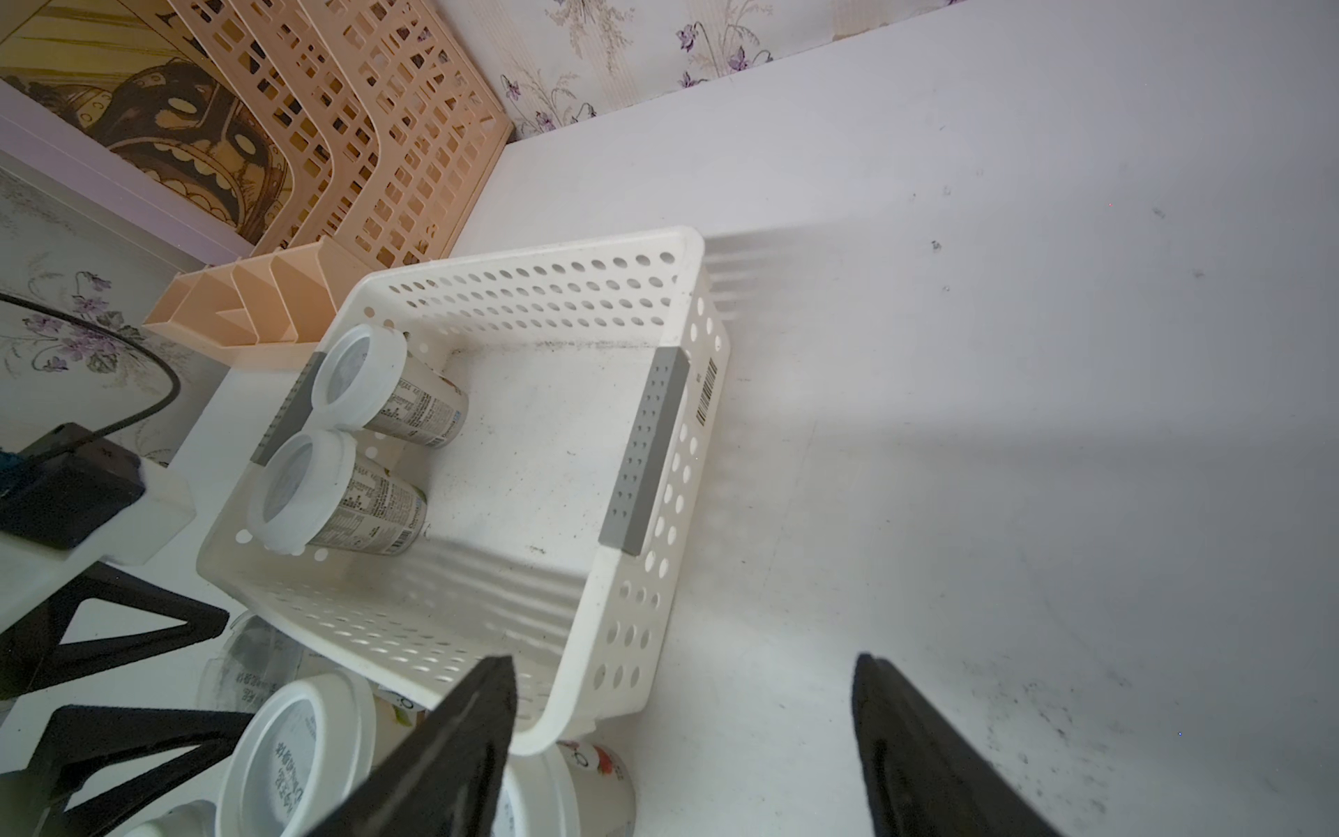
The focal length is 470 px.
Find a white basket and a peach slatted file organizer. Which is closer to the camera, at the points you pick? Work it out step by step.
White basket: pixel (555, 329), depth ≈ 34.3 cm
Peach slatted file organizer: pixel (248, 312), depth ≈ 48.0 cm
Depths: 34.3 < 48.0
Answer: white basket
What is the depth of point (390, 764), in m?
0.066
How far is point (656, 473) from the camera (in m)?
0.197
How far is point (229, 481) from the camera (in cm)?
48.9
